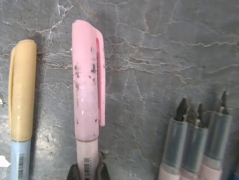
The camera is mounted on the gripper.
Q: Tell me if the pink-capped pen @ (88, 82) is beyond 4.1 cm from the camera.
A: yes
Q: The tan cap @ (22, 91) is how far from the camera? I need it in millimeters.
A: about 90 mm
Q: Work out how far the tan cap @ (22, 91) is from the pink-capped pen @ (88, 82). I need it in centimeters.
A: about 4.3 cm
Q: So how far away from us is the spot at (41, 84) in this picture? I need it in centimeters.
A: about 10.3 cm
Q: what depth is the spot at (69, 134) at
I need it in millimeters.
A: about 109 mm
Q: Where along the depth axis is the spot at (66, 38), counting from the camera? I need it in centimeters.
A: about 10.2 cm
